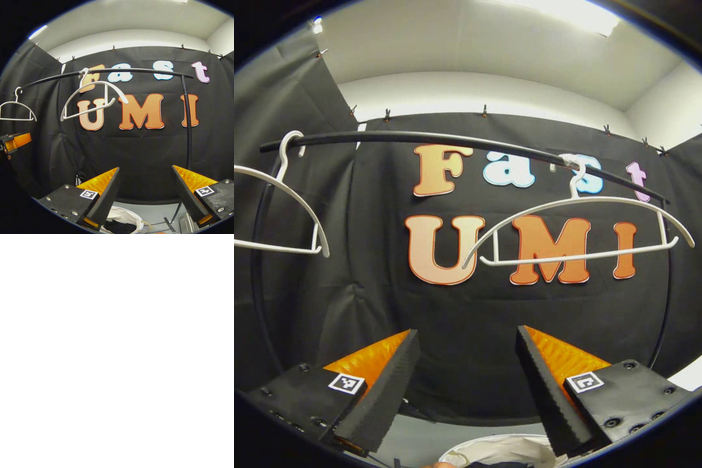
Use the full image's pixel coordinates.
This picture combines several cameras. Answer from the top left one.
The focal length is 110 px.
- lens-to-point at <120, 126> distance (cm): 85.4
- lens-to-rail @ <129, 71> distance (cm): 37.0
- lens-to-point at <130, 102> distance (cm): 84.8
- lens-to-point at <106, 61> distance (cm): 105.2
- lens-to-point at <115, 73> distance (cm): 97.7
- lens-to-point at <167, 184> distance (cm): 72.5
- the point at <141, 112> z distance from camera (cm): 81.5
